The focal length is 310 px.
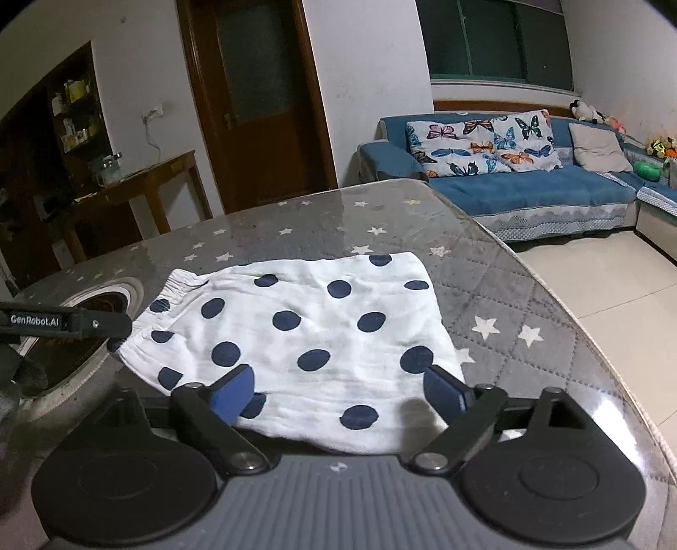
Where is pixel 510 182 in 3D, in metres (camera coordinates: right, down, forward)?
(0.971, -0.620, 1.479)

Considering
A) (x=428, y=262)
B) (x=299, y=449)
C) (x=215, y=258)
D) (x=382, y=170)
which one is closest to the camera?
(x=299, y=449)

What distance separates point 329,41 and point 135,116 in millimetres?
1491

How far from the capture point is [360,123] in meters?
1.917

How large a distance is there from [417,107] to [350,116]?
486 mm

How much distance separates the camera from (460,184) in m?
1.463

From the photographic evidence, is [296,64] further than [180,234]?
Yes

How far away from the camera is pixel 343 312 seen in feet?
0.711

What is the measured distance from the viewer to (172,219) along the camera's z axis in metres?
2.171

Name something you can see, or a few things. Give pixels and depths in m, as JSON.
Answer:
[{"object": "spotted shorts", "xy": [296, 339], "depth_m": 0.201}]

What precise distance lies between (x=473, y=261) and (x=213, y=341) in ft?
0.812

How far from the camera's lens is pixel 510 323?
212 mm

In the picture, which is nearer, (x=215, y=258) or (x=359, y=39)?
(x=215, y=258)

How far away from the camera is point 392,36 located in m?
1.558

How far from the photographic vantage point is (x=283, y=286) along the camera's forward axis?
0.789 feet

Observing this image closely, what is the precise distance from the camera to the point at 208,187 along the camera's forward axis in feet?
6.856

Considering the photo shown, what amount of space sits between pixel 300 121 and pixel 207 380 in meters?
2.340

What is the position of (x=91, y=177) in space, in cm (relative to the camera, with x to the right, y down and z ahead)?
(-217.6, -102.6, 199.4)
